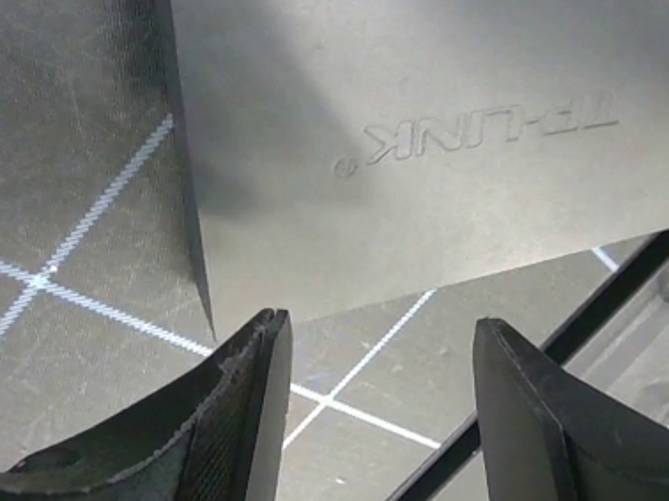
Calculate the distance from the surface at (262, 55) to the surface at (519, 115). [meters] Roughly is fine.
Approximately 0.07 meters.
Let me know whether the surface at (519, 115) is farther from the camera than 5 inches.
Yes.
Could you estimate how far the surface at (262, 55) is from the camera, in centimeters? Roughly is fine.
Approximately 14 centimeters.
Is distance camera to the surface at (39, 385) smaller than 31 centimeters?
Yes.
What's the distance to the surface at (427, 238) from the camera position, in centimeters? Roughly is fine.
Approximately 19 centimeters.
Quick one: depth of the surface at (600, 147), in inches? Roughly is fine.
Approximately 8 inches.
